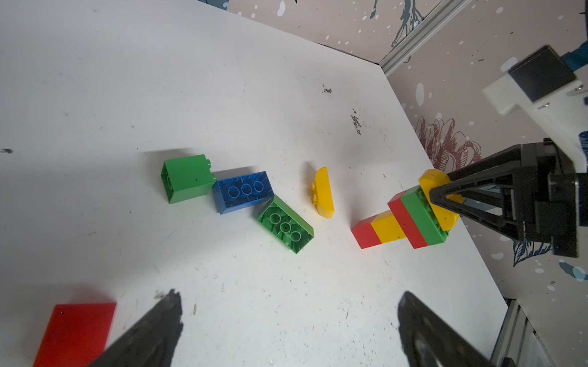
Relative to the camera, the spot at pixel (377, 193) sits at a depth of 0.438 meters.
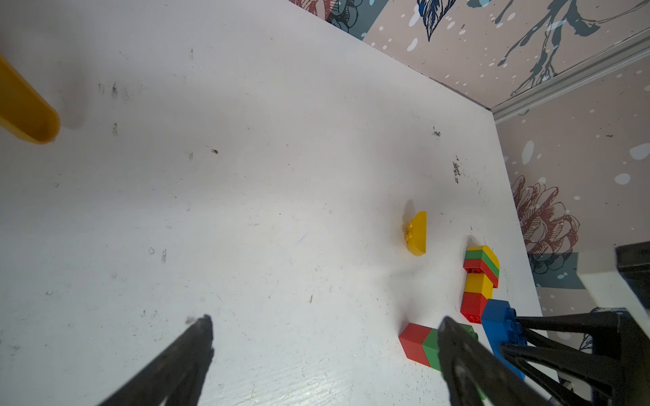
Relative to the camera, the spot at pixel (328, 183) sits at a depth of 0.322 meters.
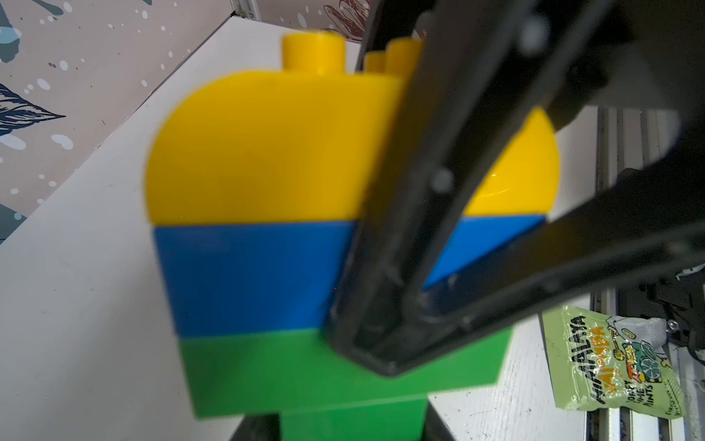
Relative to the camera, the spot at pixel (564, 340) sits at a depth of 0.301 meters.
